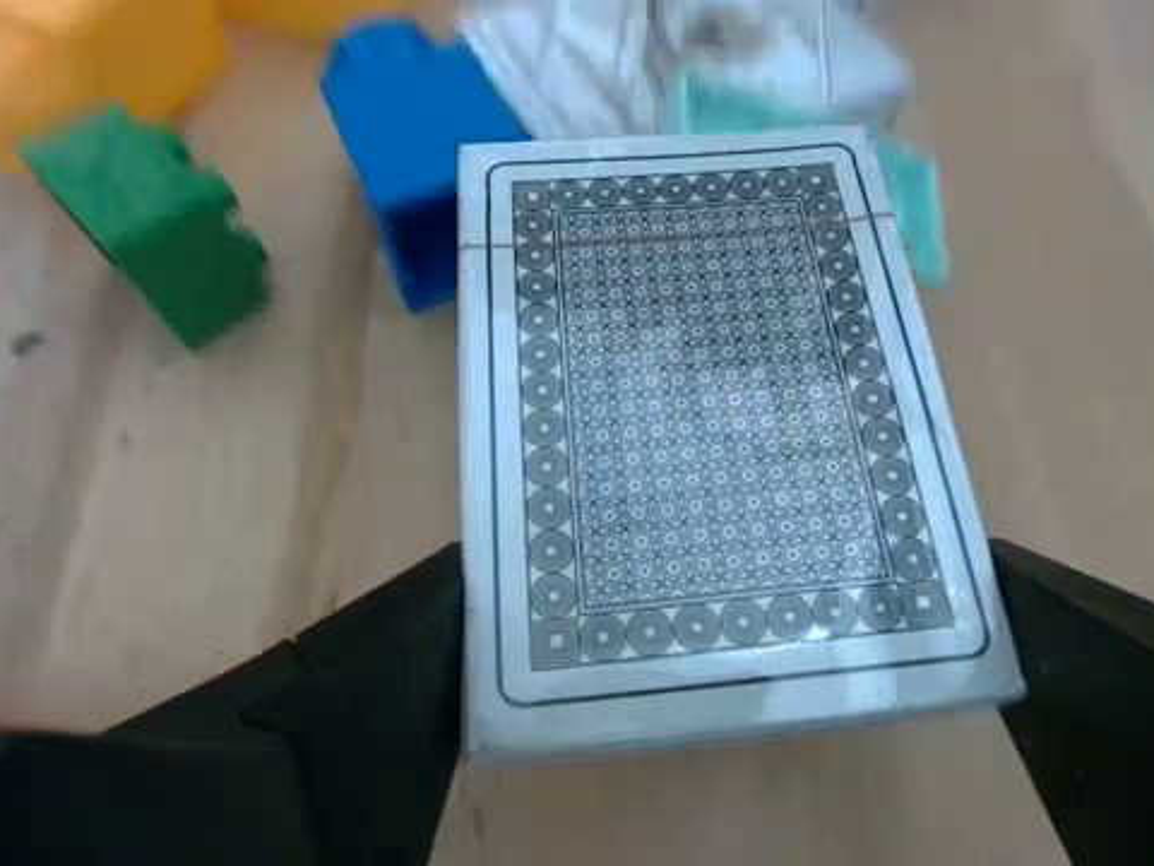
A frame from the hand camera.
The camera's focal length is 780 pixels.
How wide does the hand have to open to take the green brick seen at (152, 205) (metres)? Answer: 0.023
